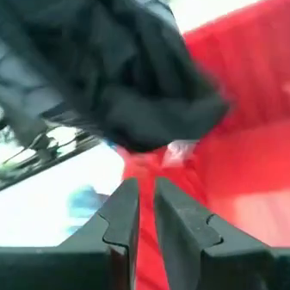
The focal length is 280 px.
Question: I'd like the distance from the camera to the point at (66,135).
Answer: 75.7 cm

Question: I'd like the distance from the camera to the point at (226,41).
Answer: 38.1 cm

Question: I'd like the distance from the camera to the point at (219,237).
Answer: 6.3 cm

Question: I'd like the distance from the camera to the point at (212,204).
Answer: 44.2 cm

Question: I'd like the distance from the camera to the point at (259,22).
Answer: 37.0 cm

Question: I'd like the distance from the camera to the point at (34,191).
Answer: 69.7 cm

